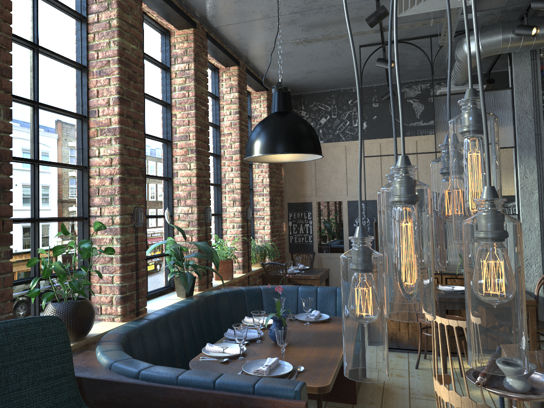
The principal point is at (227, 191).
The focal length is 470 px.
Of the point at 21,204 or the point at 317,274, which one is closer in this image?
the point at 21,204

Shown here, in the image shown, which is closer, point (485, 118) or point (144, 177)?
point (485, 118)

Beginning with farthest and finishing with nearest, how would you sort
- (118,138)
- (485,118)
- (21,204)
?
(118,138) > (21,204) > (485,118)

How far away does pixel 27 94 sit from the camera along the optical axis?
2.72 metres

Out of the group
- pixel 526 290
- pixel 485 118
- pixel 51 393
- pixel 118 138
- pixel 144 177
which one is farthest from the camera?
pixel 526 290

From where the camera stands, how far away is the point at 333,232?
6.94 m

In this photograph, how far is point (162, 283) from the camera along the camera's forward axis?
4125 millimetres

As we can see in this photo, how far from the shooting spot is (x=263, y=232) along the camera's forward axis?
6487 mm

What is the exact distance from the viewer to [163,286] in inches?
163

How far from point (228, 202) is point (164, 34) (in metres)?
1.99

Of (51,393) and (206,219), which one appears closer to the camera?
(51,393)

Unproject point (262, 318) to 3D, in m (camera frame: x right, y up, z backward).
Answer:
(0.23, -0.82, -3.04)

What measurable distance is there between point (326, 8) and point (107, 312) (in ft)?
10.4

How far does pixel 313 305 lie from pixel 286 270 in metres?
1.32

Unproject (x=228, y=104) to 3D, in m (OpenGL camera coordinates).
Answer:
(0.00, 1.02, -5.43)

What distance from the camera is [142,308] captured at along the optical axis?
128 inches

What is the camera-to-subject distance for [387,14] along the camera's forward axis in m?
3.56

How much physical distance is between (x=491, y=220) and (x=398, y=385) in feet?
12.6

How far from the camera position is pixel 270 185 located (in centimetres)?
650

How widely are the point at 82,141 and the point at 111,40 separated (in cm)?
70

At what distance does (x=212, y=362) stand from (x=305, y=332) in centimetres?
88

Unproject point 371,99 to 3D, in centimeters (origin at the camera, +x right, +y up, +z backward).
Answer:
(209, 135, -683)

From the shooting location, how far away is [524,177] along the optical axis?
454cm
